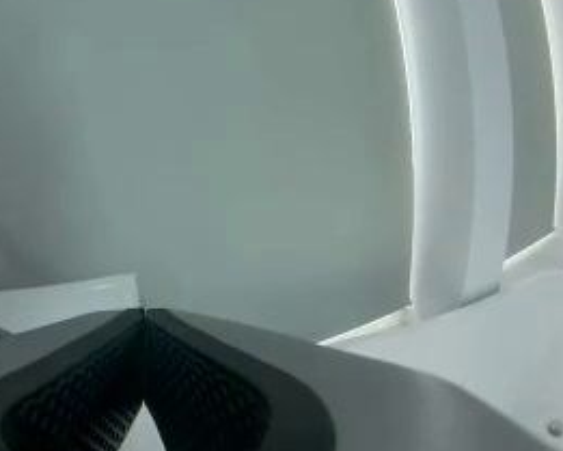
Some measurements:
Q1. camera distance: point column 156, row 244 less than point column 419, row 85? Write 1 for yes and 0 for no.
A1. 1

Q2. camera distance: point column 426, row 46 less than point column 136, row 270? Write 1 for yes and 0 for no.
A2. 0

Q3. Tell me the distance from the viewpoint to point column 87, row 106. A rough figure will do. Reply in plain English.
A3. The depth is 52 centimeters.

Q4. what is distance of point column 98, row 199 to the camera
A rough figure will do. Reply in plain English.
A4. About 58 centimeters.

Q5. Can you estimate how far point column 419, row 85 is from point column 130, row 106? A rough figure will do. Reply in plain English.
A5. roughly 73 centimeters

